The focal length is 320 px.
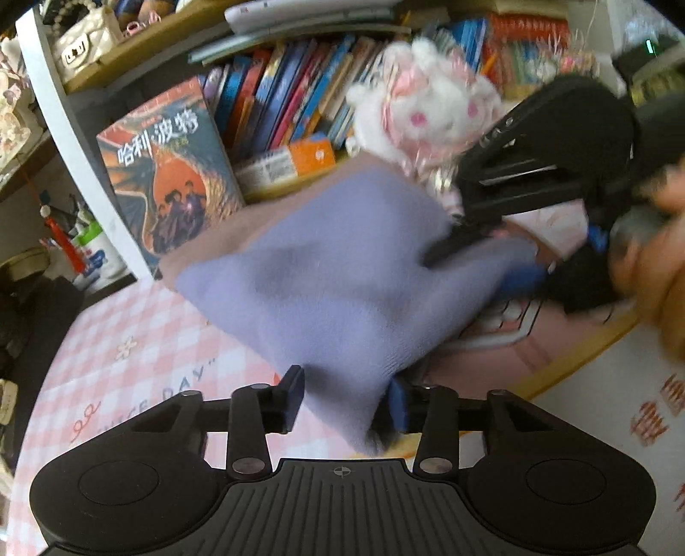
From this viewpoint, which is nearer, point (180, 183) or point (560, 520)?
point (560, 520)

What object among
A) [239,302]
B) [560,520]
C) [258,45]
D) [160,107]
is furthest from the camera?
[258,45]

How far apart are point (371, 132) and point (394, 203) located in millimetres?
109

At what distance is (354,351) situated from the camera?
0.16 metres

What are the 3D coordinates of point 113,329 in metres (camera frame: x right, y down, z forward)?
(-0.306, 0.046, 0.343)

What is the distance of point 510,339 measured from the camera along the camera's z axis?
0.19 metres

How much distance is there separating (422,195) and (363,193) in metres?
0.05

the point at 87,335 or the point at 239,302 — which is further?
the point at 87,335

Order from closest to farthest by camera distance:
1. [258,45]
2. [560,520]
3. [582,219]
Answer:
[560,520], [582,219], [258,45]

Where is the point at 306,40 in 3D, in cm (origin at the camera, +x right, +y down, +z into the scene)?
(-5.1, -35.3, 33.9)

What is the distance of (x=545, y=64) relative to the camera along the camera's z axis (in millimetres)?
356

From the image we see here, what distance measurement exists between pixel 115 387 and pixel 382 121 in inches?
15.35

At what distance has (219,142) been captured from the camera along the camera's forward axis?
33.2 centimetres

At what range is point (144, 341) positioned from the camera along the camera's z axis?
0.992 ft

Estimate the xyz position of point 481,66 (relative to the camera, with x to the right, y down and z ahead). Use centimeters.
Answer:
(21.9, -36.3, 37.8)

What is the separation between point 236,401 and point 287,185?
369 millimetres

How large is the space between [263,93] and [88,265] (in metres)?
0.47

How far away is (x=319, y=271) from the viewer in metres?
0.20

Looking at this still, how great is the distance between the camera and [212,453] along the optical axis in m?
0.19

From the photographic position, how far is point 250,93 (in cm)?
37.4

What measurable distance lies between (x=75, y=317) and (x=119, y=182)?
0.28 meters

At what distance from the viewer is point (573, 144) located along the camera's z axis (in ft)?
0.29

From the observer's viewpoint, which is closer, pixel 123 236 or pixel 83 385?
pixel 83 385
